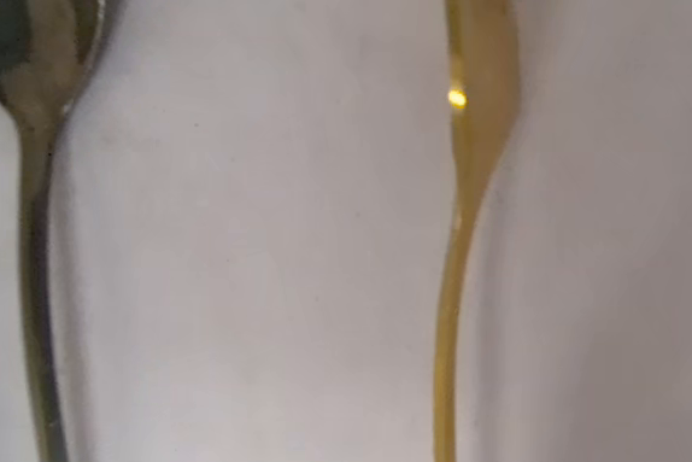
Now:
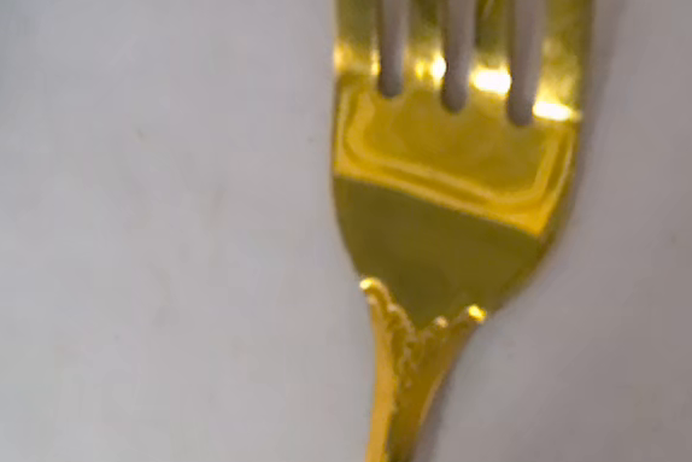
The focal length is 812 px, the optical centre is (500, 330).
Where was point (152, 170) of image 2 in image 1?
[309, 34]
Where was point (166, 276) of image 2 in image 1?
[321, 117]
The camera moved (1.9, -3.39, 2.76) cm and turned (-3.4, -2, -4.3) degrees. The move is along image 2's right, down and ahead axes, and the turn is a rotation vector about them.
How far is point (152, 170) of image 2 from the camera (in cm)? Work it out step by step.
Match in image 1: (309, 34)
Lens distortion: small, but non-square pixels can throw off triangulation
Depth by eye ~ 9.4 cm
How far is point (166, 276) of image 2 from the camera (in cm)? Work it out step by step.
Match in image 1: (321, 117)
Lens distortion: small, but non-square pixels can throw off triangulation
Depth by eye ~ 9.6 cm
